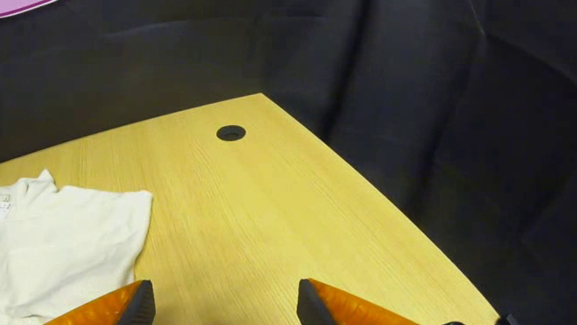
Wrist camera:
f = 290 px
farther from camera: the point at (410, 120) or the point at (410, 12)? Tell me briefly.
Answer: The point at (410, 120) is the more distant one.
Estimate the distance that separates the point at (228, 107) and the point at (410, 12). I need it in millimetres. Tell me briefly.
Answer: Roughly 459 mm.
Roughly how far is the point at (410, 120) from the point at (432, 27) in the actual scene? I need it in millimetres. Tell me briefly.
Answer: About 226 mm.
